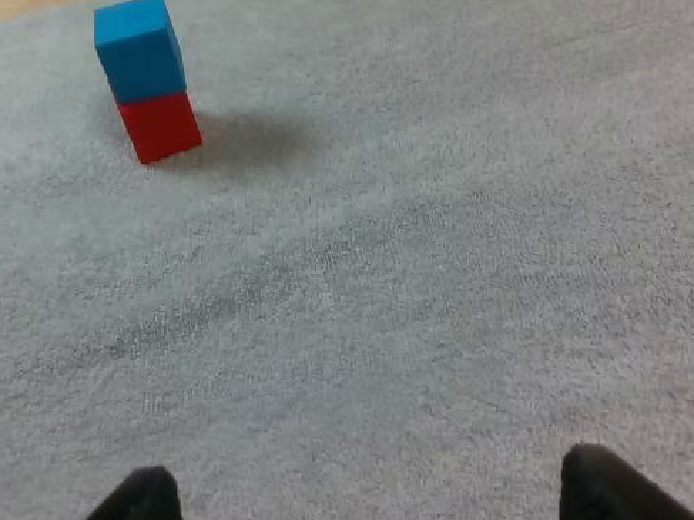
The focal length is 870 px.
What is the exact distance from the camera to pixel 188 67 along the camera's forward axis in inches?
22.49

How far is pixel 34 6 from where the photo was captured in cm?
65.5

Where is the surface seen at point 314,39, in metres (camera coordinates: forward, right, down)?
(0.575, -0.022, -0.146)

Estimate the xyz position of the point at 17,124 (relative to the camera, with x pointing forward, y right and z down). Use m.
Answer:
(0.552, -0.210, -0.086)

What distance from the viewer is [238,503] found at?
35.3 cm

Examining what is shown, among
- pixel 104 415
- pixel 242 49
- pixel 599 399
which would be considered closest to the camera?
pixel 599 399

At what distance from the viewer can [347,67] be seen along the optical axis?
1.801 feet

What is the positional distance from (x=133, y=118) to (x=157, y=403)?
0.18 metres

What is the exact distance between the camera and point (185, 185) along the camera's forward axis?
49.1 cm

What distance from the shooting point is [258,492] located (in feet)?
1.17

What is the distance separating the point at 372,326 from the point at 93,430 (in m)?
0.13

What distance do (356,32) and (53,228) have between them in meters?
0.23

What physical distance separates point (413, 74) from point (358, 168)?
0.293 feet

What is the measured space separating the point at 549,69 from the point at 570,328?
195 mm

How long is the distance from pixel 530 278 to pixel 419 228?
6.4cm

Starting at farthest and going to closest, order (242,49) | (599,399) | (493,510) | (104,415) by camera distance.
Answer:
(242,49)
(104,415)
(599,399)
(493,510)

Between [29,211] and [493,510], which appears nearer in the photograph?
[493,510]

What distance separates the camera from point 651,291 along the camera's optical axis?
0.40m

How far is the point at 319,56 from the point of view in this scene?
0.56 metres

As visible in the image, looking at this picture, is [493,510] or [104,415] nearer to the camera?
[493,510]

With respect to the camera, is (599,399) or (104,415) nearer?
(599,399)

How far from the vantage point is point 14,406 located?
1.310ft

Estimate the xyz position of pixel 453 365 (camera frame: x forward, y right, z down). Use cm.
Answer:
(38.5, 4.7, 4.7)
